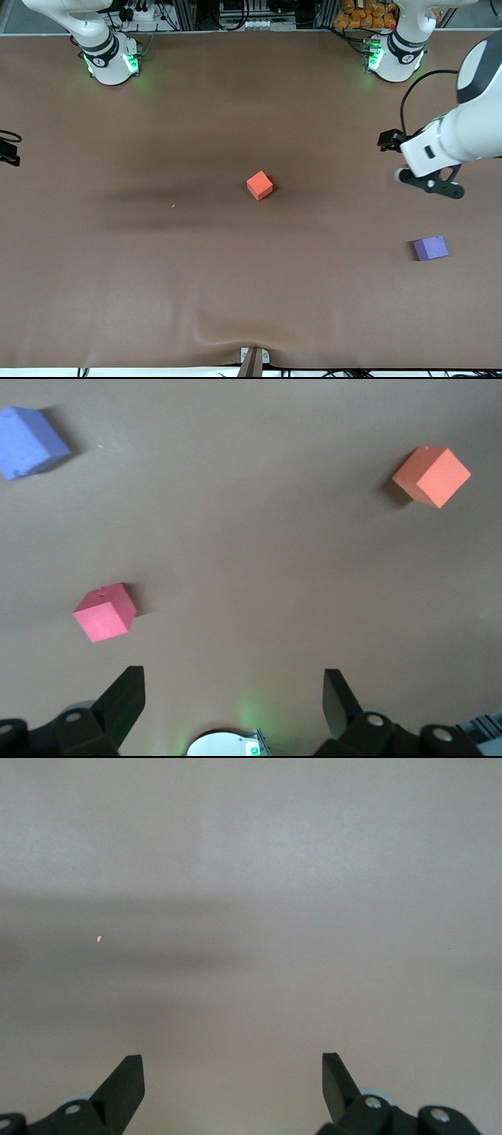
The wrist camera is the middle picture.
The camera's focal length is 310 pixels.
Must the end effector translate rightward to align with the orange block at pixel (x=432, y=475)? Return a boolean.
true

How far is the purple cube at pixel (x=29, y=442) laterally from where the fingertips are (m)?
0.247 meters left or so.

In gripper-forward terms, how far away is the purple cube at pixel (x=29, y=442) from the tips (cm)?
19.8 centimeters in the pointing direction.

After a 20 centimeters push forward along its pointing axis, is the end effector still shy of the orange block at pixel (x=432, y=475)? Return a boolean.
true

